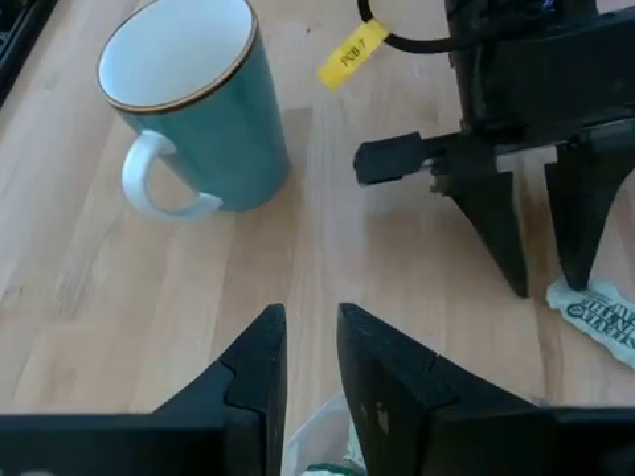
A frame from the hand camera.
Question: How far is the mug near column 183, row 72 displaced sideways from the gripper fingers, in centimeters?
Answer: Left by 5.4 cm.

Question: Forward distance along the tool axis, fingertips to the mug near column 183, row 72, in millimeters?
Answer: 138 mm.

